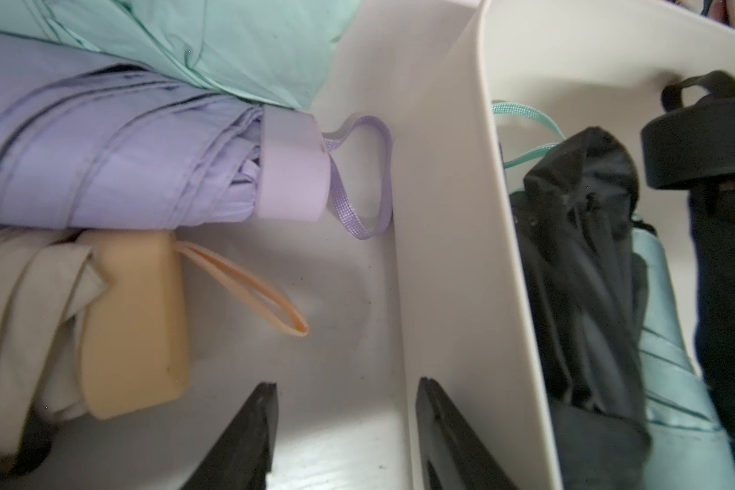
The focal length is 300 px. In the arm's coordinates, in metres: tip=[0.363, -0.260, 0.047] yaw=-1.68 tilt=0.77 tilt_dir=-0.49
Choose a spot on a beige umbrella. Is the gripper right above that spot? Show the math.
Beige umbrella: at (124, 324)
Where the gripper would land: (320, 369)
Error right in the picture ≈ -0.065 m
Error up in the picture ≈ 0.020 m
Picture right, in the arm's axes = (cos(yaw), sin(yaw)) = (cos(-1.68), sin(-1.68)) = (-0.109, -0.994)
Picture up, in the arm's axes = (-sin(yaw), cos(yaw)) = (0.994, -0.109)
Move = error right × picture right + error up × picture up = -0.065 × (-0.109, -0.994) + 0.020 × (0.994, -0.109) = (0.027, 0.062) m
Target = tip + move = (0.363, -0.260) + (0.027, 0.062) = (0.390, -0.198) m
Length of the move = √(0.027² + 0.062²) = 0.068 m
Lined up (within 0.02 m)? 0.068 ≥ 0.02, so no
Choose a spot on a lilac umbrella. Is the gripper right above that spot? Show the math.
Lilac umbrella: at (87, 148)
Where the gripper would land: (320, 369)
Error right in the picture ≈ -0.071 m
Error up in the picture ≈ 0.060 m
Picture right, in the arm's axes = (cos(yaw), sin(yaw)) = (cos(-1.68), sin(-1.68)) = (-0.109, -0.994)
Picture up, in the arm's axes = (-sin(yaw), cos(yaw)) = (0.994, -0.109)
Move = error right × picture right + error up × picture up = -0.071 × (-0.109, -0.994) + 0.060 × (0.994, -0.109) = (0.067, 0.064) m
Target = tip + move = (0.363, -0.260) + (0.067, 0.064) = (0.430, -0.196) m
Length of the move = √(0.067² + 0.064²) = 0.093 m
Lined up (within 0.02 m)? 0.093 ≥ 0.02, so no
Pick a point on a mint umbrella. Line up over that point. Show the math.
Mint umbrella: at (203, 22)
Where the gripper would land: (320, 369)
Error right in the picture ≈ -0.050 m
Error up in the picture ≈ 0.099 m
Picture right, in the arm's axes = (cos(yaw), sin(yaw)) = (cos(-1.68), sin(-1.68)) = (-0.109, -0.994)
Picture up, in the arm's axes = (-sin(yaw), cos(yaw)) = (0.994, -0.109)
Move = error right × picture right + error up × picture up = -0.050 × (-0.109, -0.994) + 0.099 × (0.994, -0.109) = (0.104, 0.039) m
Target = tip + move = (0.363, -0.260) + (0.104, 0.039) = (0.467, -0.221) m
Length of the move = √(0.104² + 0.039²) = 0.111 m
Lined up before moving (within 0.02 m)? 0.111 ≥ 0.02, so no
